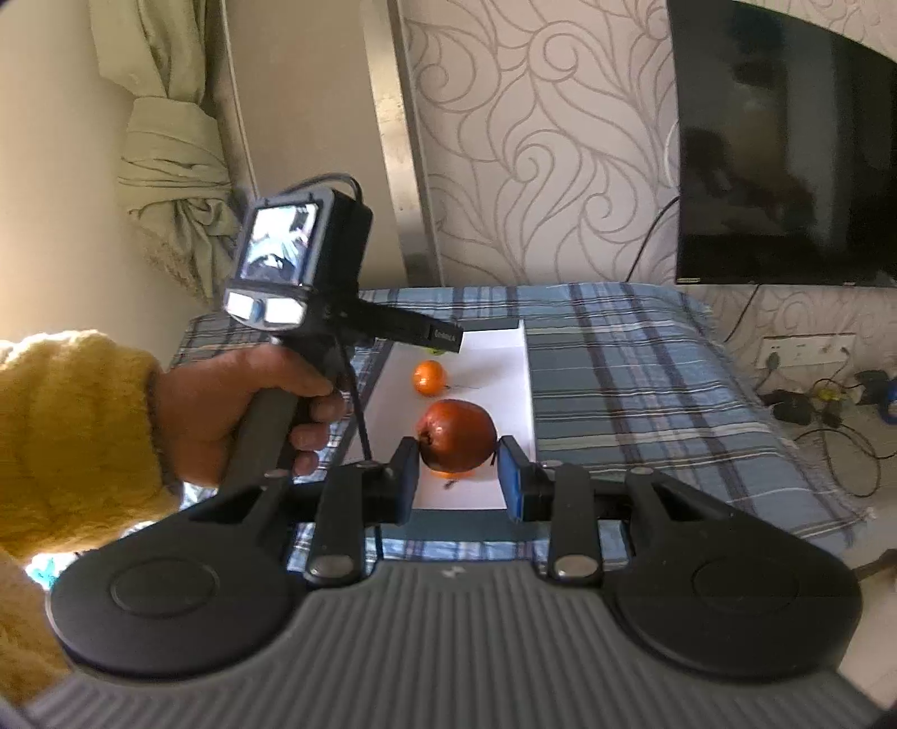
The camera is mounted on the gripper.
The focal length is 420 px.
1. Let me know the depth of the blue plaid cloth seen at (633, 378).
45.1 cm
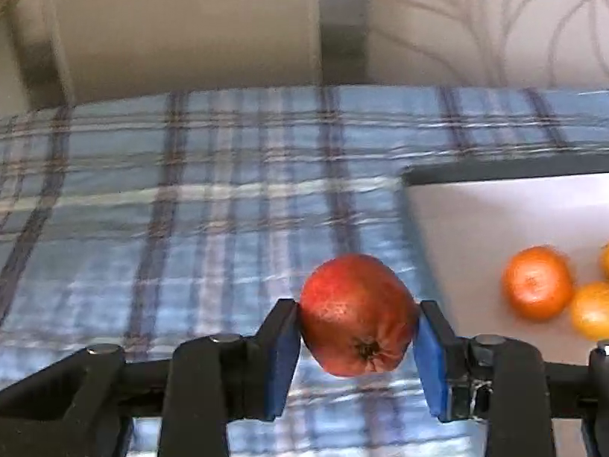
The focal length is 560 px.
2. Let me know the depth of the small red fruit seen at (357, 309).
13.1 cm
